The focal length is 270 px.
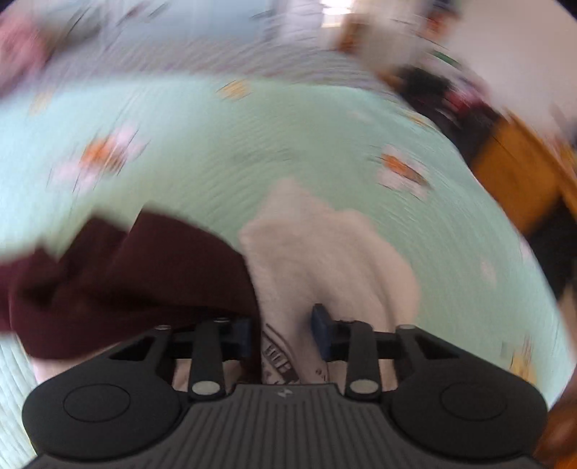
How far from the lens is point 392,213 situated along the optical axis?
1.280 ft

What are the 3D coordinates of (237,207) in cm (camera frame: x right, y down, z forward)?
(-5.7, -4.4, 32.4)

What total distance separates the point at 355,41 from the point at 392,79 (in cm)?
143.6

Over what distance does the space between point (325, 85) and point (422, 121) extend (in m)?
0.326

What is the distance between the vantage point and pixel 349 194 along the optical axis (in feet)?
1.291

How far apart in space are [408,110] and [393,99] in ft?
0.356

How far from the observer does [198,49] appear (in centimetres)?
78.2

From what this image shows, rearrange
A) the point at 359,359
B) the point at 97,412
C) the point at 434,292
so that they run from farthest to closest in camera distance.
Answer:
the point at 434,292, the point at 359,359, the point at 97,412

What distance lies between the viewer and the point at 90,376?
0.053 meters

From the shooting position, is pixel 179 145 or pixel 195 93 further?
pixel 195 93

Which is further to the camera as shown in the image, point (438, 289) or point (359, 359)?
point (438, 289)

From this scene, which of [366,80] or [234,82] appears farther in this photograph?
[366,80]

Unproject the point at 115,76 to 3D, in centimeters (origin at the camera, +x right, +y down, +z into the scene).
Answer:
(-47.6, -47.4, 53.9)

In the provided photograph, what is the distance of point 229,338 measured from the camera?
92mm

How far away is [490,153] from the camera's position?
96.8cm

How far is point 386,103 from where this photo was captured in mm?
714

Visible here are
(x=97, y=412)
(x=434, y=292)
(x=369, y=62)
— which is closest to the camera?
(x=97, y=412)

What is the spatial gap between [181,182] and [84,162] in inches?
7.05

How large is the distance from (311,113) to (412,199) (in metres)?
0.294

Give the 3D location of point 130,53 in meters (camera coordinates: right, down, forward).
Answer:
(-0.584, -0.724, 0.699)

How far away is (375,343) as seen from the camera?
0.269 feet

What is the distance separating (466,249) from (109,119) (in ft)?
2.299

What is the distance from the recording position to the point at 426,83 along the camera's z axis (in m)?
1.278
